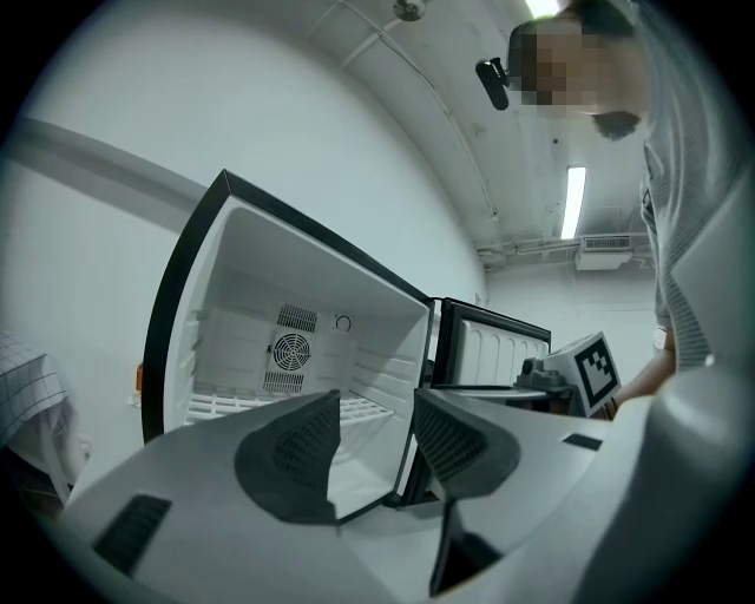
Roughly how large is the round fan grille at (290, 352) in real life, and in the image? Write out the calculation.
Real size ~ 8.4 cm
Opposite edges: (278, 365), (305, 338)
Apparent size = sqrt((305 - 278)**2 + (365 - 338)**2) = 38 px
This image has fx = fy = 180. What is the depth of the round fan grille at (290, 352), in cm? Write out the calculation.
Distance = focal length * real size / apparent size = 180 * 8.4 / 38 = 39.8 cm
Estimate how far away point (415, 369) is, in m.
0.353
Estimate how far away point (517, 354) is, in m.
0.389
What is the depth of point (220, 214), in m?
0.125
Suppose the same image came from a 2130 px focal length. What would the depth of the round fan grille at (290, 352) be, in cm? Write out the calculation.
Distance = focal length * real size / apparent size = 2130 * 8.4 / 38 = 470.8 cm
